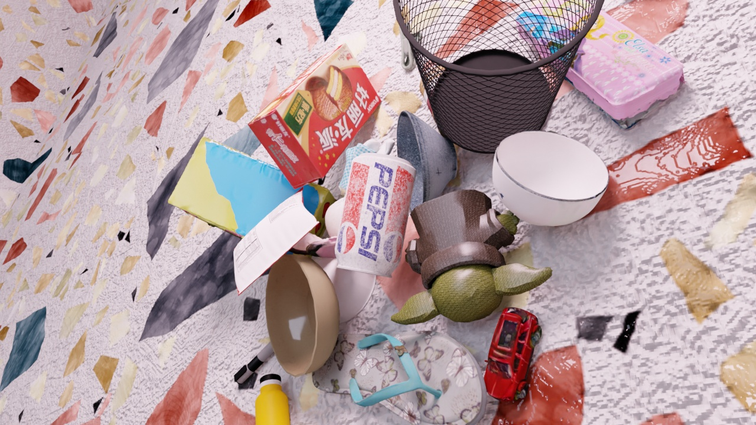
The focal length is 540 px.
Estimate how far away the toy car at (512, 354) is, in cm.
53.4
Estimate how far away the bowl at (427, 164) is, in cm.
69.5
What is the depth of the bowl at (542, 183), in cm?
56.3
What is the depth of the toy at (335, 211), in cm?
73.7
